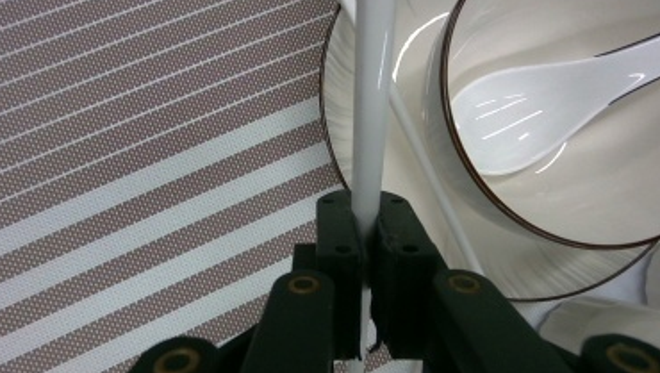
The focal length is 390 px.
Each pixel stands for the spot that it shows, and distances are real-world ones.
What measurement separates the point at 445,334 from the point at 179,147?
159 mm

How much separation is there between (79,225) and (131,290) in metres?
0.039

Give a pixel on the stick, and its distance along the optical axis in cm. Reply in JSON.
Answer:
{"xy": [370, 106], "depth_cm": 7.8}

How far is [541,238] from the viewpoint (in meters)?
0.130

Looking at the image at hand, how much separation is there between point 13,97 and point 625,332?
0.285m

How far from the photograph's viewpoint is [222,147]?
189 millimetres

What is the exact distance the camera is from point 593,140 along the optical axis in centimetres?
18.0

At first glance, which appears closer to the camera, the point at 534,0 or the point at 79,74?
the point at 534,0

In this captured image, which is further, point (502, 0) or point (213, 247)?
point (213, 247)

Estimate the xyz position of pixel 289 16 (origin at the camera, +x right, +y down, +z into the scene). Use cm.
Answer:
(-2.1, -8.7, 20.0)

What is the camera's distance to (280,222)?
0.619 ft

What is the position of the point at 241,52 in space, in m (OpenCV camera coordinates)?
(-0.044, -0.067, 0.195)

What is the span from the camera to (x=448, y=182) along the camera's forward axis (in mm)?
154

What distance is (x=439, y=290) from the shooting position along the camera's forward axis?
0.070m

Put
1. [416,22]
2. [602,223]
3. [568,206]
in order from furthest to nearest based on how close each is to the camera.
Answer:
[416,22], [568,206], [602,223]

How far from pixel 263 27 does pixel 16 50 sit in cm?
11.7

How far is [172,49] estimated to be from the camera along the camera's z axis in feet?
0.630

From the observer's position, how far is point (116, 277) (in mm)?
179

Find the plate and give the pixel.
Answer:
(343, 150)
